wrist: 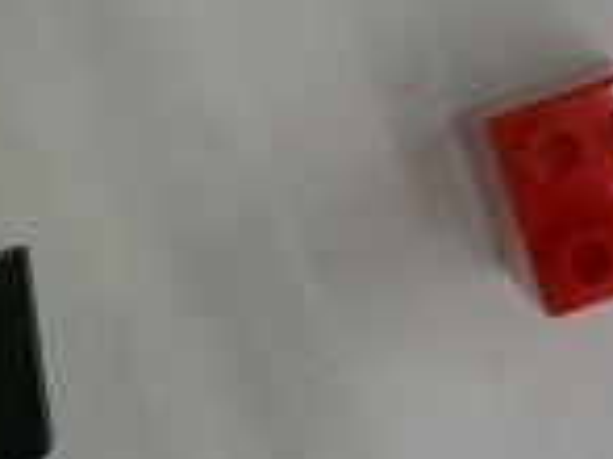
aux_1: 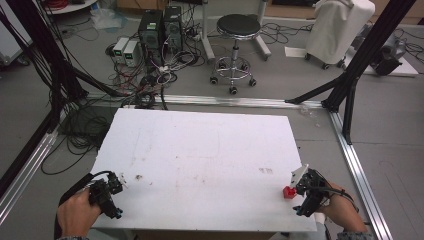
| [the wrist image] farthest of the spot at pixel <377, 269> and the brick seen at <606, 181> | the spot at pixel <377, 269> |
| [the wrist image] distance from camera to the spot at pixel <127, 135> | 17.1 centimeters |
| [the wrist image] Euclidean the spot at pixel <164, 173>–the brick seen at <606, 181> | 8.1 centimeters |
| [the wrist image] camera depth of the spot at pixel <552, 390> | 17.7 centimeters |
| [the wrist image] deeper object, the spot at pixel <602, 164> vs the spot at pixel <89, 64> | the spot at pixel <89, 64> |
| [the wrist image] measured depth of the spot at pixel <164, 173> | 17.2 centimeters |
